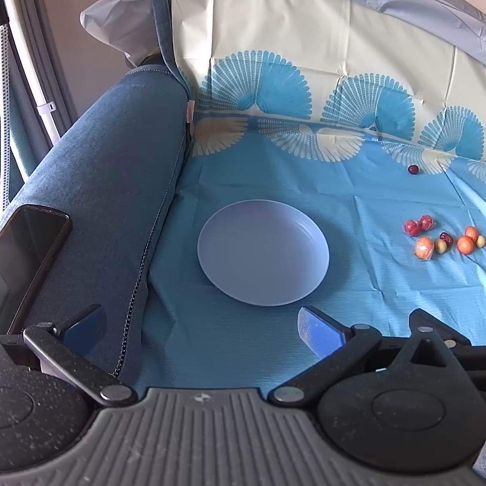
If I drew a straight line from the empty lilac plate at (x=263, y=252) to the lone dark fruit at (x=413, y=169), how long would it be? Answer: 45.4cm
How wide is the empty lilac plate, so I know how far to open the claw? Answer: 19.5cm
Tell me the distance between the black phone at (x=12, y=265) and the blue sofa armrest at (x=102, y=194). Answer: 14.2cm
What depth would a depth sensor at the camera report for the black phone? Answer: 24.1cm
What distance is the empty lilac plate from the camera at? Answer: 42.8cm
